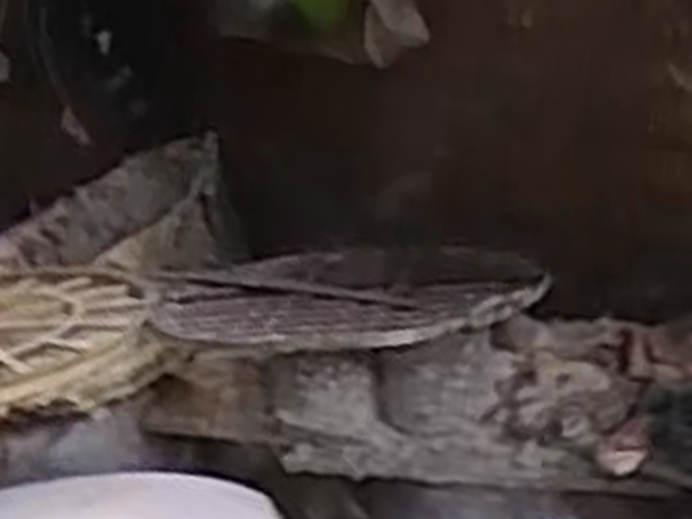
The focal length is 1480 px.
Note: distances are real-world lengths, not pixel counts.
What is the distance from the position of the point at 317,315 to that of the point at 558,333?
0.244m

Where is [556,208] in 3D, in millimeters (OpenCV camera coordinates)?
(273, -64, 1924)

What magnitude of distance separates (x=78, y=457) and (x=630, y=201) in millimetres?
801

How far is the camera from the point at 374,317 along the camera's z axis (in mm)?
1383

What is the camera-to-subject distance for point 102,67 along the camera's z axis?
2.284 m

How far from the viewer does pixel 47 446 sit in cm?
137.4

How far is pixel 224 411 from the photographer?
1403 mm

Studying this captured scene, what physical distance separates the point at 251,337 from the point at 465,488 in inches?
9.38

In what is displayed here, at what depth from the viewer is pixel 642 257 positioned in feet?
6.079

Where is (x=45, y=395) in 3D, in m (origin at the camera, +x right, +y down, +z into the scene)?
(-0.275, 0.125, 1.348)

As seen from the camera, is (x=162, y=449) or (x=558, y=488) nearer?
(x=558, y=488)

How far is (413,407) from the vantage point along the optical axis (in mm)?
1319

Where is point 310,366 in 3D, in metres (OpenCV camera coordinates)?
(-0.033, 0.098, 1.352)

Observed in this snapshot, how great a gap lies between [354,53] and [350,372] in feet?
2.566

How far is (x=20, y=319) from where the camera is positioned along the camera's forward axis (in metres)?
1.554

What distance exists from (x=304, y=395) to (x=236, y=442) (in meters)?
0.088

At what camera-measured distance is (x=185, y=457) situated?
4.664ft

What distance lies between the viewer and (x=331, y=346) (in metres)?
1.279

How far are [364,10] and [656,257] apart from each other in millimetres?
511
